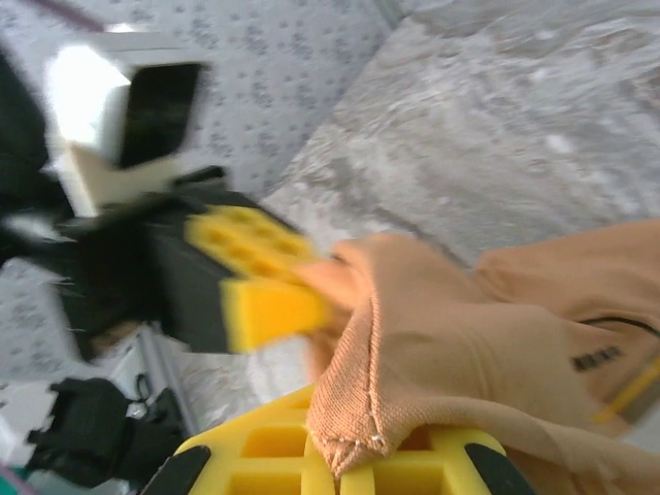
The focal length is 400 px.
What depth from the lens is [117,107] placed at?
13.7cm

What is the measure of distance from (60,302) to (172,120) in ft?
0.280

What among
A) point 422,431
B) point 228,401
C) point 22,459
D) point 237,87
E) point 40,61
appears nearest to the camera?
point 422,431

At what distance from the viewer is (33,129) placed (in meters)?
0.187

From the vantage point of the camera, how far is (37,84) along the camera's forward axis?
21.61 inches

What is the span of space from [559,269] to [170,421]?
45.9 cm

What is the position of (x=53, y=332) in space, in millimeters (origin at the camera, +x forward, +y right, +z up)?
(645, -450, -137)

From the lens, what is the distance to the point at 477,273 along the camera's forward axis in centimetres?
30.4

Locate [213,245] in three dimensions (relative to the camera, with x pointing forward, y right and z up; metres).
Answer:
(0.161, -0.047, 0.001)

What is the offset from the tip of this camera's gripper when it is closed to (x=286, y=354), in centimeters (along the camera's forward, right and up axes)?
(34.6, -5.0, -8.0)

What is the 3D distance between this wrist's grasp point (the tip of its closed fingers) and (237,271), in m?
0.074

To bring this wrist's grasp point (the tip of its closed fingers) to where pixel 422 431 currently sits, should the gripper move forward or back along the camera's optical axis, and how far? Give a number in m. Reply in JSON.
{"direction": "back", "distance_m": 0.024}

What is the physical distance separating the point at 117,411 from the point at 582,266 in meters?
0.440

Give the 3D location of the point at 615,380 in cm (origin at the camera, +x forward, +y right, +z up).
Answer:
(21.5, 15.3, -7.1)

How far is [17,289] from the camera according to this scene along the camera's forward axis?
600mm

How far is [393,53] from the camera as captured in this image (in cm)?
68.1

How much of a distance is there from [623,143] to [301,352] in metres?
0.342

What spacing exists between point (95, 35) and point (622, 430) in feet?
0.946

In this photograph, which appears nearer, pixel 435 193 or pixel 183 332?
pixel 183 332

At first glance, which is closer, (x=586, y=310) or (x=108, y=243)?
(x=108, y=243)

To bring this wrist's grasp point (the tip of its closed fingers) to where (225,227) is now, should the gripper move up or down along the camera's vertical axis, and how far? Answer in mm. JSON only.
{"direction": "up", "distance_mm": 44}

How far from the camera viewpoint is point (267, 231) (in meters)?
0.177

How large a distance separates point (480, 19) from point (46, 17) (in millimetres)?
590

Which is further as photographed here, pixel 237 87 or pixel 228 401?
pixel 237 87

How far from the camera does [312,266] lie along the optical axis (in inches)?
6.35

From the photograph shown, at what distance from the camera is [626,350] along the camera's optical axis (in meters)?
0.221

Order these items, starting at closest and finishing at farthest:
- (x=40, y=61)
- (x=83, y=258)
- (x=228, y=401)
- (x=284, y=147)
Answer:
(x=83, y=258) → (x=228, y=401) → (x=40, y=61) → (x=284, y=147)
